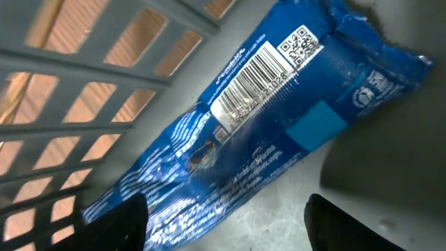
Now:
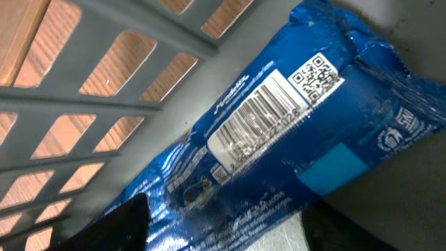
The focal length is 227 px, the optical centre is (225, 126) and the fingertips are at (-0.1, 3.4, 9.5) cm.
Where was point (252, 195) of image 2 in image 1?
[249, 150]
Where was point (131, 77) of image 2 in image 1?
[147, 50]
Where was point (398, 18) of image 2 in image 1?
out of view
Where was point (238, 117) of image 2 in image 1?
[237, 83]
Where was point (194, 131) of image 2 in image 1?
[199, 101]
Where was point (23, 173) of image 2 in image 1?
[55, 135]
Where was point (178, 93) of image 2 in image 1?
[185, 69]
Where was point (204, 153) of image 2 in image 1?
[208, 118]
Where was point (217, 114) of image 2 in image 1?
[219, 83]
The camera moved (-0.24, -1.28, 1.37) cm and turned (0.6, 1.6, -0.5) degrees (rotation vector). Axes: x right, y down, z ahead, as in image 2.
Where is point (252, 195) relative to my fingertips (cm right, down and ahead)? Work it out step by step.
In image 1: (249, 150)
Lens distortion: small
Corrected for the turn = (249, 150) rotated by (-0.6, -1.6, 0.5) degrees = (242, 153)
Parallax in y = 153 - 195 = -42 px
Pixels from centre = 153 - 126 = 27 px
Depth = (focal length × move down - pixels from centre × move ahead) / parallax = (227 × (-1.28) - 27 × 1.37) / (-42) = (-290.56 - 36.99) / (-42) = -327.55 / (-42) = 7.8 cm
Right of the camera = (x - centre x) × depth / focal length = (252 - 225) × 7.8 / 227 = 0.9 cm
Down from the camera = (y - centre y) × depth / focal length = (195 - 126) × 7.8 / 227 = 2.4 cm
Offset = (right, down, depth) - fingertips = (0.9, 2.4, 7.8) - (-0.1, 3.4, 9.5) = (1.0, -1.0, -1.7) cm
Between the fingers? maybe
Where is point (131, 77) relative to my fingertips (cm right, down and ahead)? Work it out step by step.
In image 1: (147, 50)
Lens distortion: small
Corrected for the turn = (147, 50) rotated by (-0.6, -1.6, 0.5) degrees = (141, 51)
Parallax in y = 51 - 77 = -26 px
Pixels from centre = 51 - 126 = -75 px
Depth = (focal length × move down - pixels from centre × move ahead) / parallax = (227 × (-1.28) - (-75) × 1.37) / (-26) = (-290.56 - (-102.75)) / (-26) = -187.81 / (-26) = 7.2 cm
Right of the camera = (x - centre x) × depth / focal length = (131 - 225) × 7.2 / 227 = -3.0 cm
Down from the camera = (y - centre y) × depth / focal length = (77 - 126) × 7.2 / 227 = -1.6 cm
Offset = (right, down, depth) - fingertips = (-3.0, -1.6, 7.2) - (-0.1, 3.4, 9.5) = (-2.9, -5.0, -2.3) cm
Between the fingers? no
